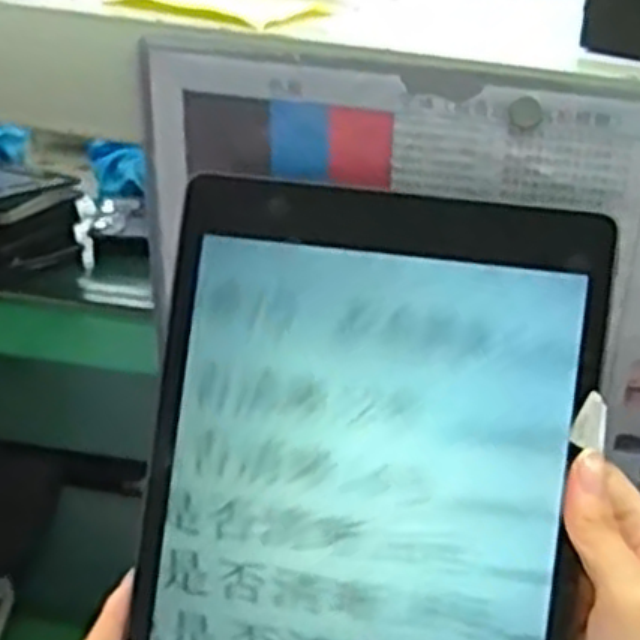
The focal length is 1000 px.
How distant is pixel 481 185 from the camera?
41.4cm

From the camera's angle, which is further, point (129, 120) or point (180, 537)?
point (129, 120)

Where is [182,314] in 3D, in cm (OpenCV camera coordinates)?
(-5.5, -0.2, 41.9)

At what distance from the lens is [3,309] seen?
1.379 meters

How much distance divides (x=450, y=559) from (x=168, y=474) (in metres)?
0.116

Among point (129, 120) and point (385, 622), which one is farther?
point (129, 120)

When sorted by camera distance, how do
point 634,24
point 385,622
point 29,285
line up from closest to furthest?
point 385,622 < point 634,24 < point 29,285

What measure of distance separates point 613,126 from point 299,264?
136 mm

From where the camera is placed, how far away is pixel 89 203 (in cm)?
159.1

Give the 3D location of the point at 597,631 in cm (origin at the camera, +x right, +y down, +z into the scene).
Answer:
(9.5, 10.7, 33.0)

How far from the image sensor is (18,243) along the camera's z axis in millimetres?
1379

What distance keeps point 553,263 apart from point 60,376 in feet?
3.332

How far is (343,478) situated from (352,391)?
34 mm

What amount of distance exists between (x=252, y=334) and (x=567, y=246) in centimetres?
12.9

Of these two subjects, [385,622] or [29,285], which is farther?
[29,285]

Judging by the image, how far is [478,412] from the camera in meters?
0.380

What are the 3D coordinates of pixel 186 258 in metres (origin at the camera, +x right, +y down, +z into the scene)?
(-0.053, -0.024, 0.417)

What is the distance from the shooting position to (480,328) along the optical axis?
0.385 m

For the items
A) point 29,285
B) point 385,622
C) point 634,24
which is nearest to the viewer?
point 385,622

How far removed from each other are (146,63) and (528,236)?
0.171 meters

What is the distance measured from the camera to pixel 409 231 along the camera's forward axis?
0.397 meters

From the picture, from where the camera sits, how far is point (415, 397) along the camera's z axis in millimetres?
386

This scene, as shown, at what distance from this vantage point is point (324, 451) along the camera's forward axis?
1.278ft
